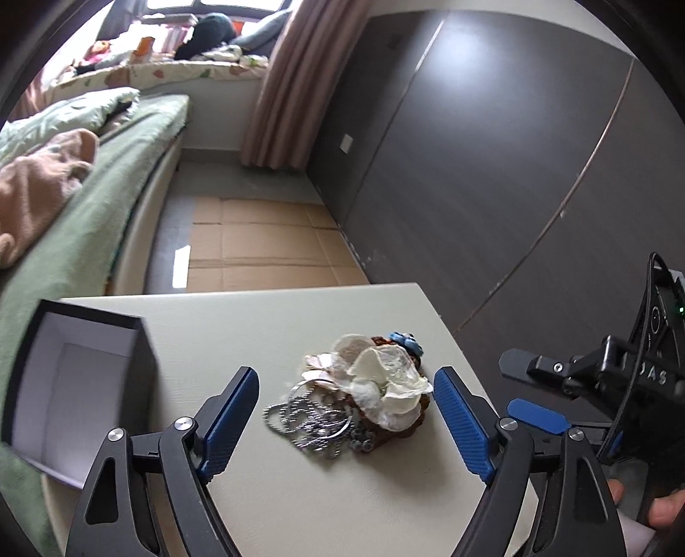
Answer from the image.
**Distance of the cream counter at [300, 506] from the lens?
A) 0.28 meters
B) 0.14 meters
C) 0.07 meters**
B

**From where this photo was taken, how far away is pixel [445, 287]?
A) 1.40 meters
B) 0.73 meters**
B

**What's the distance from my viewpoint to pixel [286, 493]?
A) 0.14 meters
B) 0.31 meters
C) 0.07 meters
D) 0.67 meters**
A

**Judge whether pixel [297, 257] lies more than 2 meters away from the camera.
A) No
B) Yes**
A

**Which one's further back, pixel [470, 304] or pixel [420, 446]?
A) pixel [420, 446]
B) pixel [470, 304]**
B

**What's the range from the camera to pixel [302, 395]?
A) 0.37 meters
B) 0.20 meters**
B

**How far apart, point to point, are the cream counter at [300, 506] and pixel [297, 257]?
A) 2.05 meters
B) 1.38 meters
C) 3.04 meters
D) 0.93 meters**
D

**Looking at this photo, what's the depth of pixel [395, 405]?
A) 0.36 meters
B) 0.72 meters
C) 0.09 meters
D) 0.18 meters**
D

